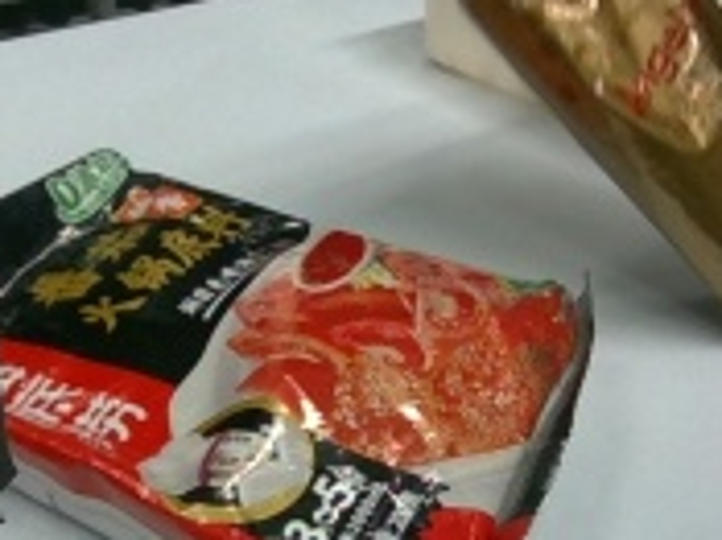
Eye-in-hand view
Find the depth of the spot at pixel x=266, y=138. About 16.7 inches.
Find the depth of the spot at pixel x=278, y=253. About 11.2 inches.
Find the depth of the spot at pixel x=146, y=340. About 9.6 inches.
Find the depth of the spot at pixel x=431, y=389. About 8.6 inches.
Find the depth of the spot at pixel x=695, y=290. About 13.2 inches.
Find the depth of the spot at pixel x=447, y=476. About 7.8 inches.
